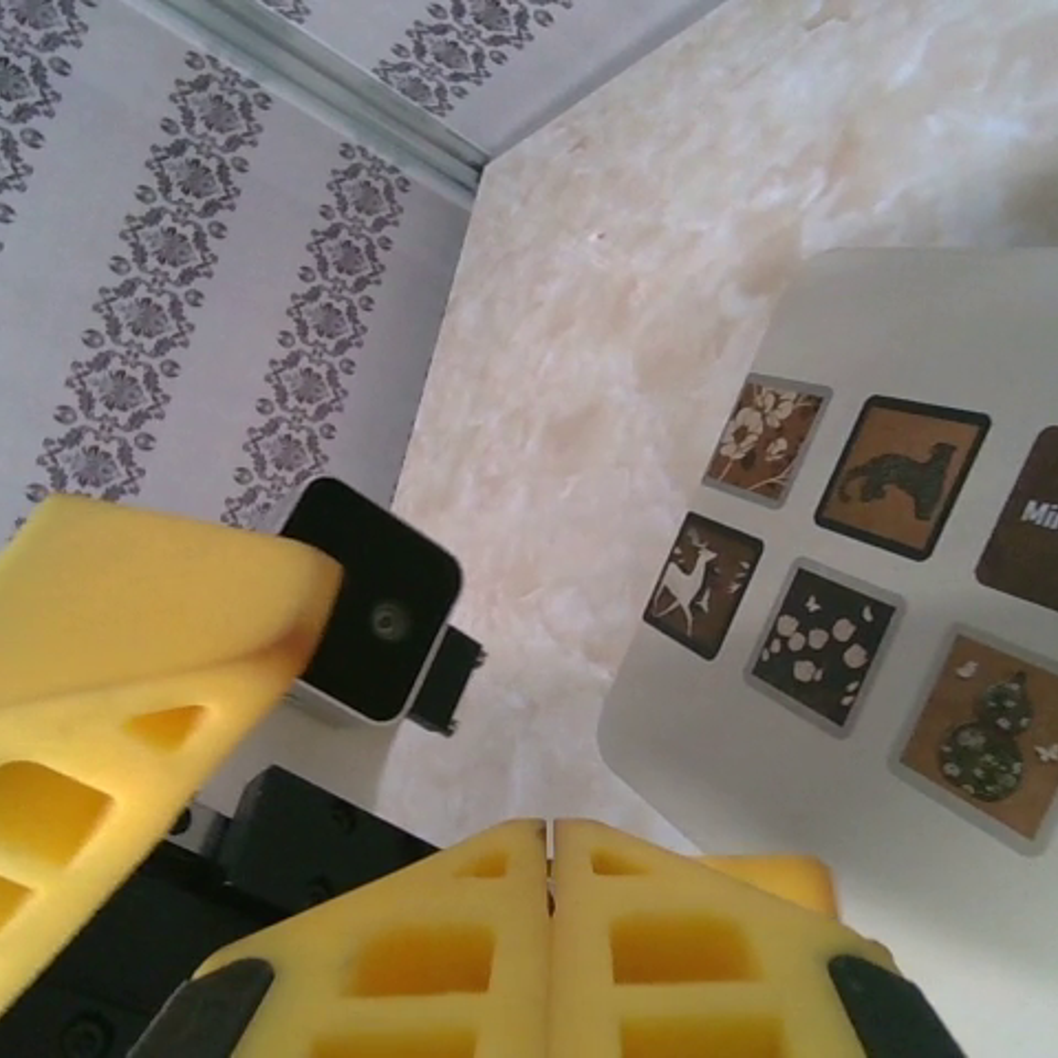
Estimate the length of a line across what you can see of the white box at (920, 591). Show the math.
Physical size ≈ 18.1 cm
Edge pixels: (920, 252), (920, 973)
Apparent size = 973 - 252 = 721 px
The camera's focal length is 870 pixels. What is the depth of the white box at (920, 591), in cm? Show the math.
Distance = focal length × physical size / apparent size = 870 × 18.1 / 721 = 21.8 cm
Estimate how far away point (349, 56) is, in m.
0.705
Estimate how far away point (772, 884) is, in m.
0.115
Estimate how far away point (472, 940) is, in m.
0.070
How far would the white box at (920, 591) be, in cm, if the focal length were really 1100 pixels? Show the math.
Distance = focal length × physical size / apparent size = 1100 × 18.1 / 721 = 27.6 cm
